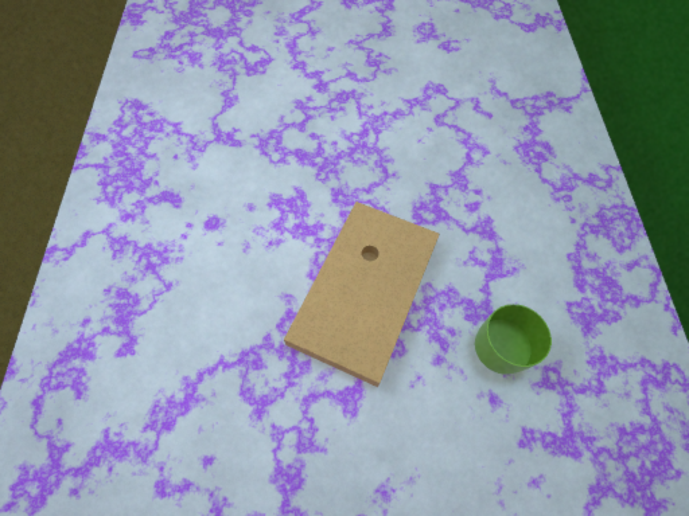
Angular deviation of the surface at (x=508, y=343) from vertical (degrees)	90
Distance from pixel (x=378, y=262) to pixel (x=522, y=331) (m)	0.14
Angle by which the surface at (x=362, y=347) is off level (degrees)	0
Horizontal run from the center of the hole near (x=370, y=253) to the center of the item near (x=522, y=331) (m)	0.15
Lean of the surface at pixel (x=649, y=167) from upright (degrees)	0
